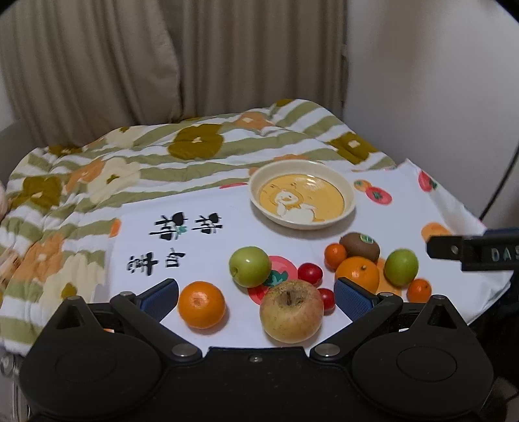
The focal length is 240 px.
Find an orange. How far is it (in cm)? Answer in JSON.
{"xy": [202, 304], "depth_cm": 26.3}
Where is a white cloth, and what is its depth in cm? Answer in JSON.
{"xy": [227, 224], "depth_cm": 41.6}
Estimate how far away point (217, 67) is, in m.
1.144
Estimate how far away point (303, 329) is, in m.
0.228
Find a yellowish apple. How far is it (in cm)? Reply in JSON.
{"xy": [291, 312], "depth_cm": 23.3}
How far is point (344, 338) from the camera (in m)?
0.067
